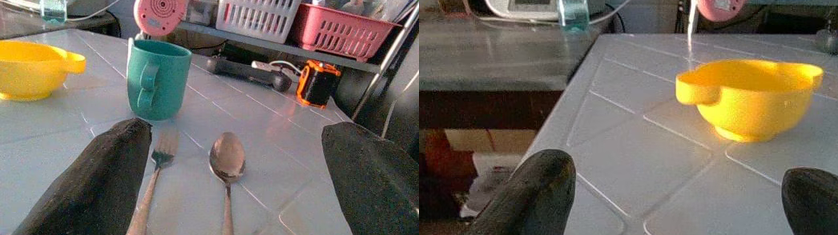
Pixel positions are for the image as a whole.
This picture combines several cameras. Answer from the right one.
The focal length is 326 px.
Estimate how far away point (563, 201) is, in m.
0.091
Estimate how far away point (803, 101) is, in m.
0.263
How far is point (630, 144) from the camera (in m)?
0.290
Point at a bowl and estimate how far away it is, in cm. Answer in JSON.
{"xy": [752, 96], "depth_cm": 24.9}
